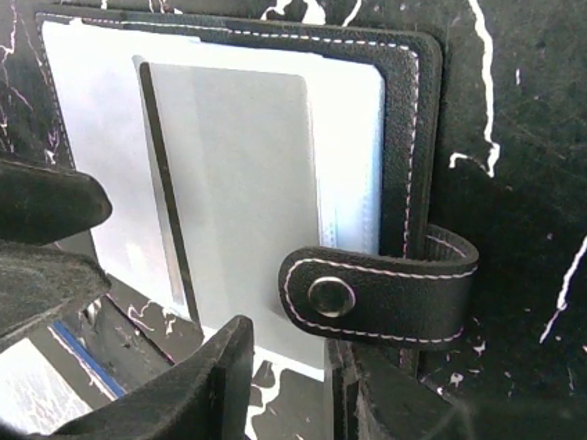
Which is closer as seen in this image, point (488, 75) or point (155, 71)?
point (488, 75)

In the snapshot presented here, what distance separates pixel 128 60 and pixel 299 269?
0.087m

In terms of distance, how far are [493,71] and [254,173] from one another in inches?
2.50

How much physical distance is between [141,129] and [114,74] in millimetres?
18

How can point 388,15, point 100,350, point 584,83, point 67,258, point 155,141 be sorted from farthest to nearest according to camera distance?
point 100,350, point 155,141, point 67,258, point 388,15, point 584,83

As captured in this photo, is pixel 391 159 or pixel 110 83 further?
pixel 110 83

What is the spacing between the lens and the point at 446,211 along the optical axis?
0.120 metres

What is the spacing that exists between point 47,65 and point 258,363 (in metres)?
0.138

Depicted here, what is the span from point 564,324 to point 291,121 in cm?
7.5

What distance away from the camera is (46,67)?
217 millimetres

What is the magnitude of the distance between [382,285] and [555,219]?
3.6cm

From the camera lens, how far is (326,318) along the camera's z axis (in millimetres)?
116

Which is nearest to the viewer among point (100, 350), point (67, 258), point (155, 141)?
point (67, 258)

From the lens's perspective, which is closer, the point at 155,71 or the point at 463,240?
the point at 463,240

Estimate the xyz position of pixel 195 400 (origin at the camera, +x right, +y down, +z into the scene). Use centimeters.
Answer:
(-1.5, 2.8, 8.3)

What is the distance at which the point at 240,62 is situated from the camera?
0.438ft

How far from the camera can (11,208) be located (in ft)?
0.515

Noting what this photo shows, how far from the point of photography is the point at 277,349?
166 millimetres

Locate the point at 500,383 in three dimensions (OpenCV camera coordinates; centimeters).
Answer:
(5.0, 4.0, 12.6)

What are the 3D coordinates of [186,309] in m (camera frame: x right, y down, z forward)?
(-0.037, 0.031, 0.189)

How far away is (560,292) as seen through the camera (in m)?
0.109

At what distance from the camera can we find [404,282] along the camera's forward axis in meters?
0.108

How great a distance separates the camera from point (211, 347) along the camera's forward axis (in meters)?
0.112
